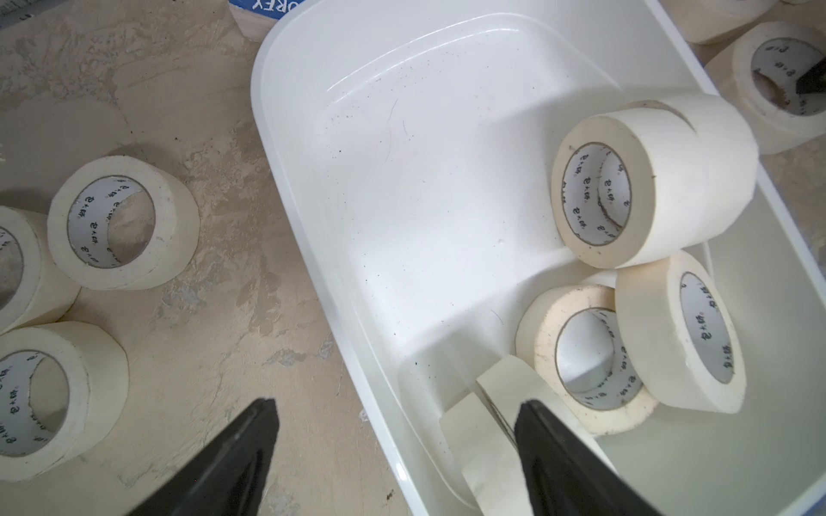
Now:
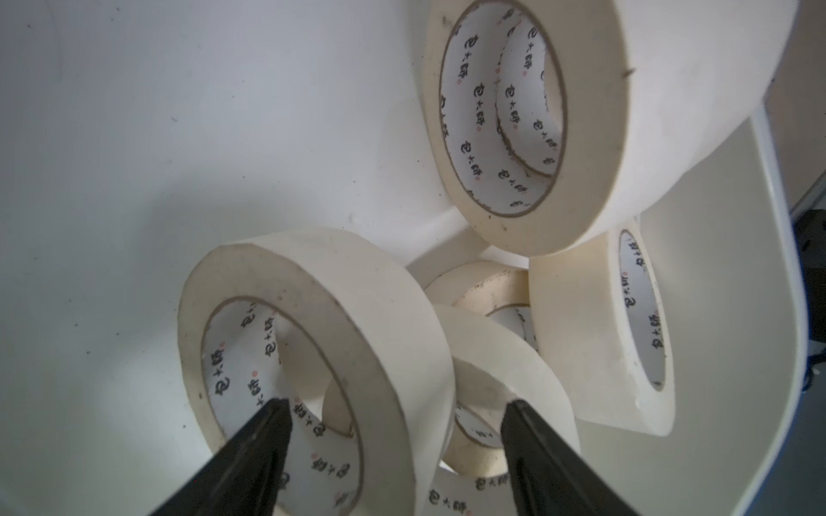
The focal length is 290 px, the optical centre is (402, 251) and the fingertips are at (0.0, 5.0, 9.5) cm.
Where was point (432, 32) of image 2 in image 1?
[561, 151]
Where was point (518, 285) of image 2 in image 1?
[607, 296]
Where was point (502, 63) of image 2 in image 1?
[602, 168]
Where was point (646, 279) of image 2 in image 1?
[718, 318]
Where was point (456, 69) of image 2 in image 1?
[574, 169]
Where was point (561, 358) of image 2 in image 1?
[635, 349]
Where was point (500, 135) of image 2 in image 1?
[600, 206]
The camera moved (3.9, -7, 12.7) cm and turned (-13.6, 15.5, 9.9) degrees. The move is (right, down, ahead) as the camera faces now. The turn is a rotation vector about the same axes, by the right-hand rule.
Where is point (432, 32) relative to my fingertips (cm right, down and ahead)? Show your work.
Match in image 1: (561, 151)
Lens distortion: small
With the camera's turn undone = (561, 151) rotated by (13.6, -15.5, -9.9) degrees = (458, 60)
Disparity in y = 60 − 32 = 28 px
Pixels from centre = 60 − 251 = -191 px
Depth = (focal length × move down − pixels from centre × move ahead) / disparity = (290 × (-7) − (-191) × 12.7) / 28 = (-2030 − (-2425.7)) / 28 = 395.7 / 28 = 14.1 cm
Right of the camera ≈ 1.5 cm
Down from the camera ≈ -10.0 cm
Offset = (right, down, depth) − fingertips = (1.5, -10.0, 14.1) − (0.0, 5.0, 9.5) = (1.5, -15.0, 4.6) cm
Between the fingers? no
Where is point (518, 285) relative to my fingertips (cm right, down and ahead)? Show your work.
Match in image 1: (607, 296)
Lens distortion: small
With the camera's turn undone = (607, 296) rotated by (13.6, -15.5, -9.9) degrees = (505, 200)
Disparity in y = 200 − 285 = -85 px
Pixels from centre = 200 − 251 = -51 px
Depth = (focal length × move down − pixels from centre × move ahead) / disparity = (290 × (-7) − (-51) × 12.7) / (-85) = (-2030 − (-647.7)) / (-85) = -1382.3 / (-85) = 16.3 cm
Right of the camera = (x − centre x) × depth / focal length = (518 − 402) × 16.3 / 290 = 6.5 cm
Down from the camera = (y − centre y) × depth / focal length = (285 − 251) × 16.3 / 290 = 1.9 cm
Offset = (right, down, depth) − fingertips = (6.5, 1.9, 16.3) − (0.0, 5.0, 9.5) = (6.5, -3.1, 6.8) cm
Between the fingers? no
